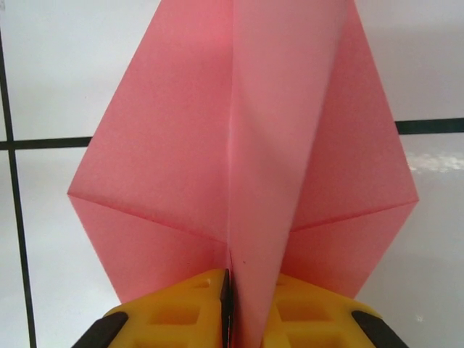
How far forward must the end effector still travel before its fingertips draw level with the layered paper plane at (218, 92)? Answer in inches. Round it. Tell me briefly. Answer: Roughly 1 in.
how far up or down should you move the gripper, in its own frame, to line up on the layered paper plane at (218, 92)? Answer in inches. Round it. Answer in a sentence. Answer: It's 2 in up.
